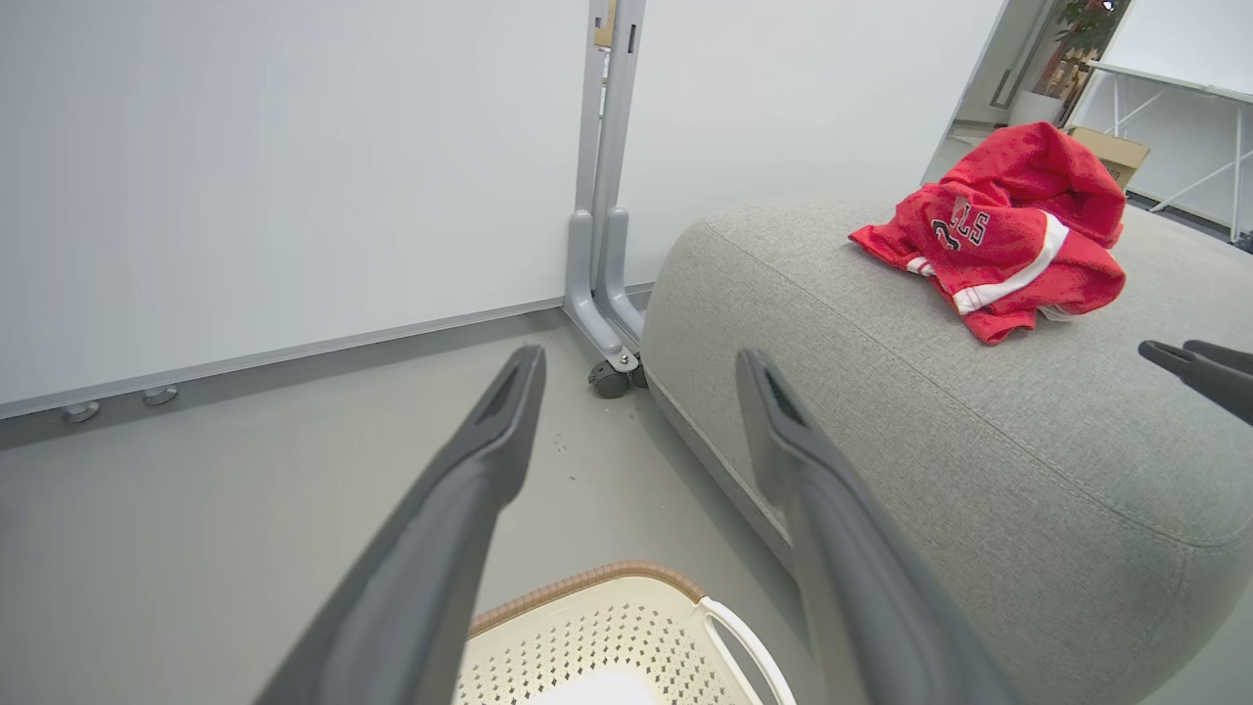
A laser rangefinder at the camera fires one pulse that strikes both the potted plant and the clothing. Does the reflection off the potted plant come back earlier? no
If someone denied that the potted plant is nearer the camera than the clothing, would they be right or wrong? right
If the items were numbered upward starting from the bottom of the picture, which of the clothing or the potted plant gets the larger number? the potted plant
